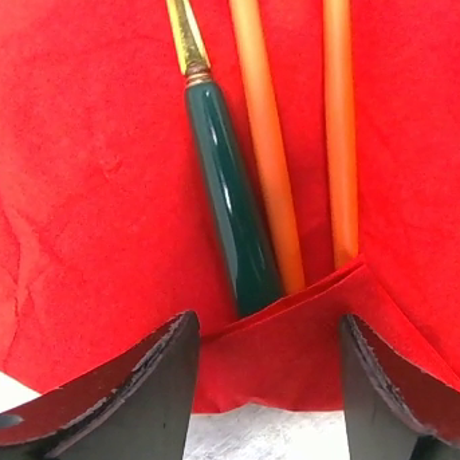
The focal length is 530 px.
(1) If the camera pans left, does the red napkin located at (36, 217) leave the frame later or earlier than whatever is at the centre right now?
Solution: Later.
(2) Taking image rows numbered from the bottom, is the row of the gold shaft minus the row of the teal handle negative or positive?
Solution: Positive.
